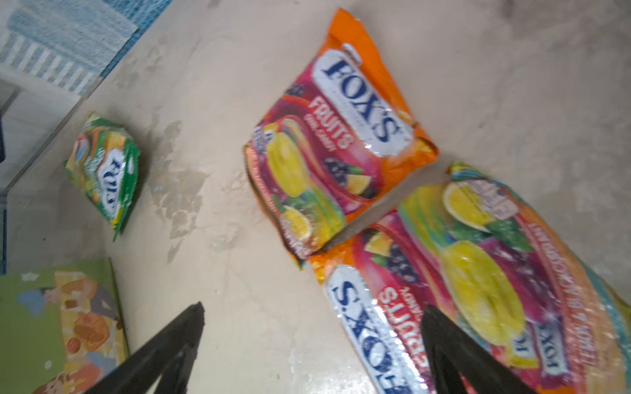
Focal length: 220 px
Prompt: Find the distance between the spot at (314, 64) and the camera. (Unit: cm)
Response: Roughly 18.0 centimeters.

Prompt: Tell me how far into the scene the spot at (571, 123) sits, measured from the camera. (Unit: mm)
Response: Roughly 136 millimeters.

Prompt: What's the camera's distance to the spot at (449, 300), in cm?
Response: Roughly 12.8 centimeters.

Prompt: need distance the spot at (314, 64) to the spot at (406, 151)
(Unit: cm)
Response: Roughly 9.9 centimeters.

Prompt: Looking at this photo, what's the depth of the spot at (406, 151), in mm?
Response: Roughly 153 millimeters.

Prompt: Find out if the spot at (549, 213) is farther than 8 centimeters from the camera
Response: Yes.

